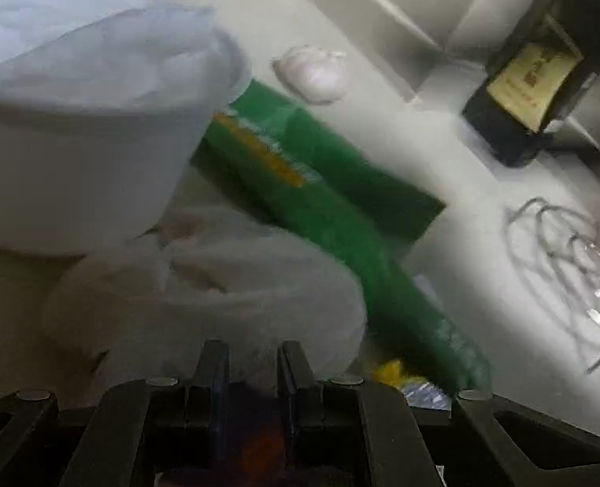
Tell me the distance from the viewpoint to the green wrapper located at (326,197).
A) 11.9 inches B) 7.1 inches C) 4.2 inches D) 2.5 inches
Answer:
A) 11.9 inches
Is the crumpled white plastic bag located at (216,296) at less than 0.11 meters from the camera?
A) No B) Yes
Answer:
A) No
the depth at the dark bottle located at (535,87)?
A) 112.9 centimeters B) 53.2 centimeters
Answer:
B) 53.2 centimeters
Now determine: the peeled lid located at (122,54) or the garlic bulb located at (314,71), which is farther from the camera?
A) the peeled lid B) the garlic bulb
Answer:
B) the garlic bulb
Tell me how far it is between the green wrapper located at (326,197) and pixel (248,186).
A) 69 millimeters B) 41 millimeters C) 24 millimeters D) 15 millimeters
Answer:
B) 41 millimeters
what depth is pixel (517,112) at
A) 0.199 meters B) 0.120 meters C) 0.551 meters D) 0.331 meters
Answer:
C) 0.551 meters
